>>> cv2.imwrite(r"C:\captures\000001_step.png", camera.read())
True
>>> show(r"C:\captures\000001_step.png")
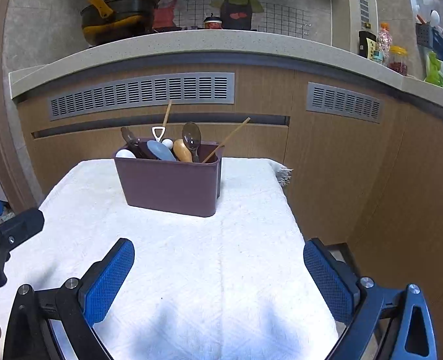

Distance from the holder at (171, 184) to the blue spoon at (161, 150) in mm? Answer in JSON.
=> {"value_mm": 58}
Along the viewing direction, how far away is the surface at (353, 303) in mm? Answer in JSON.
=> {"value_mm": 55}
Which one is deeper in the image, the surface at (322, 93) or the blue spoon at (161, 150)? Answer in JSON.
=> {"value": "surface at (322, 93)"}
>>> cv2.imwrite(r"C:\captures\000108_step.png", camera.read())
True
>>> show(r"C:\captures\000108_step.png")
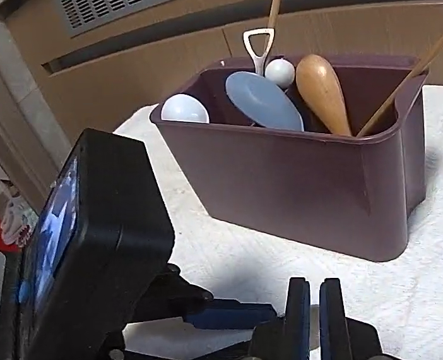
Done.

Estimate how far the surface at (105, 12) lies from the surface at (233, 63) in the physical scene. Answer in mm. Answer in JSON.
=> {"value_mm": 333}
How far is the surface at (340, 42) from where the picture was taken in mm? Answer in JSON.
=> {"value_mm": 401}
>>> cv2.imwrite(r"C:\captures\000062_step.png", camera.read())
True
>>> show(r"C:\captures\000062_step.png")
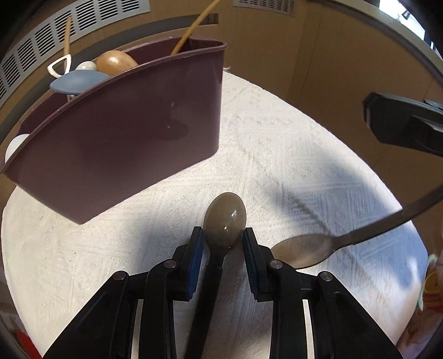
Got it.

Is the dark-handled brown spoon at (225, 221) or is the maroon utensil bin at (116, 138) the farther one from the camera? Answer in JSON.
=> {"value": "dark-handled brown spoon"}
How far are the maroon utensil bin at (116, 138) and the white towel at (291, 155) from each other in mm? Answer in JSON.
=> {"value_mm": 162}
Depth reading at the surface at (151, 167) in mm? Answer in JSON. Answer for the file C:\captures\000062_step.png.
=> {"value_mm": 132}
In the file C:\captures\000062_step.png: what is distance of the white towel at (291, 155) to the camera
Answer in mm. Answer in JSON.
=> {"value_mm": 170}
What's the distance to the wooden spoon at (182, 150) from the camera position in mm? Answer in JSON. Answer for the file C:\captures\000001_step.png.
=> {"value_mm": 350}
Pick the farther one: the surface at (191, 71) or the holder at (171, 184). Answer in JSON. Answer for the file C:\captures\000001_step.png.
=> {"value": "surface at (191, 71)"}
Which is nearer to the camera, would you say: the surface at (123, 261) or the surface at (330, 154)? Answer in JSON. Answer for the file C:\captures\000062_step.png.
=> {"value": "surface at (123, 261)"}
